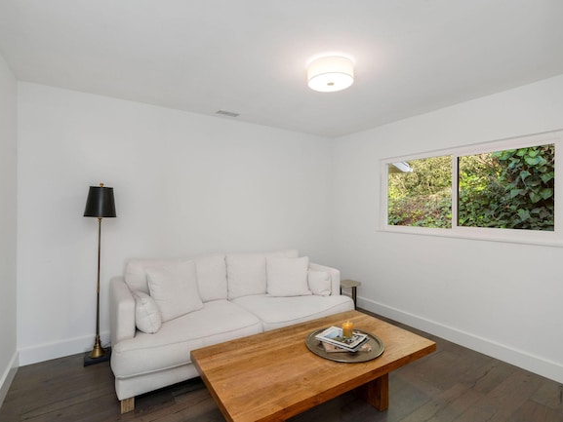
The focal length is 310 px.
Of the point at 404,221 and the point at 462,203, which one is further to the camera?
the point at 404,221

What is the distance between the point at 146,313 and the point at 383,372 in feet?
5.54

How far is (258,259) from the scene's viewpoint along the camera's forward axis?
3.45 m

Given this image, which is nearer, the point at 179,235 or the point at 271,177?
the point at 179,235

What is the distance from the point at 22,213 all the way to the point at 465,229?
13.6ft

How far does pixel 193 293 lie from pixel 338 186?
8.77ft

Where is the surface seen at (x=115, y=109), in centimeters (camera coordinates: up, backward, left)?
(100, -306, 163)

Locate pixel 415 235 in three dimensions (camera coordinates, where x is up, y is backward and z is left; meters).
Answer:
(-0.28, -3.52, -1.55)

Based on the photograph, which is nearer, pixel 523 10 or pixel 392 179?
pixel 523 10

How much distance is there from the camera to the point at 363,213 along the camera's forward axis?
416 centimetres

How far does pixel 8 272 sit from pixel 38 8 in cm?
190

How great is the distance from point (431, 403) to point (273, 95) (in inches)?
111

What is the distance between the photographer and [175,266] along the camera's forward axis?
2.83m

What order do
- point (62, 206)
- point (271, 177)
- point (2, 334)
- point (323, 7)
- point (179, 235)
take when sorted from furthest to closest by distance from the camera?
1. point (271, 177)
2. point (179, 235)
3. point (62, 206)
4. point (2, 334)
5. point (323, 7)

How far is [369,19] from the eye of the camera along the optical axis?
1734 millimetres

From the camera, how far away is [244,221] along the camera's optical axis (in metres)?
3.86

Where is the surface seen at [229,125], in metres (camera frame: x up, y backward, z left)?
(1.04, -3.73, 0.62)

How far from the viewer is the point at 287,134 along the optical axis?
4.22 meters

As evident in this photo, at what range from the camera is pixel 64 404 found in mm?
2146

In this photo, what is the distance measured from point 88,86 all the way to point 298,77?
6.15 feet

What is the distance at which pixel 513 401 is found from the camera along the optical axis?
2.16m

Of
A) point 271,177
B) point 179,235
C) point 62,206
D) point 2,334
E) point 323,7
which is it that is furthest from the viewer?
point 271,177

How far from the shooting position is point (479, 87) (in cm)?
264
